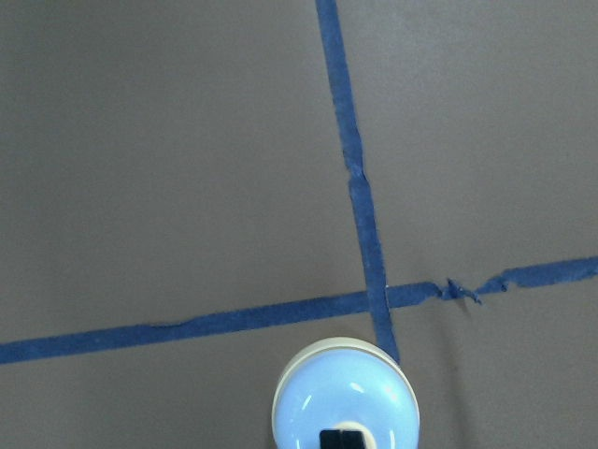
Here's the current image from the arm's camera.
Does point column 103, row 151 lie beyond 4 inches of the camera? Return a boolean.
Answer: true
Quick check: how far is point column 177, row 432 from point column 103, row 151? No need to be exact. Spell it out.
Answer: six inches
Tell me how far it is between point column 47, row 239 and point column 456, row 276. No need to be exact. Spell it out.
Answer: eight inches
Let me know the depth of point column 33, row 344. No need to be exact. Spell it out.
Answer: eight inches
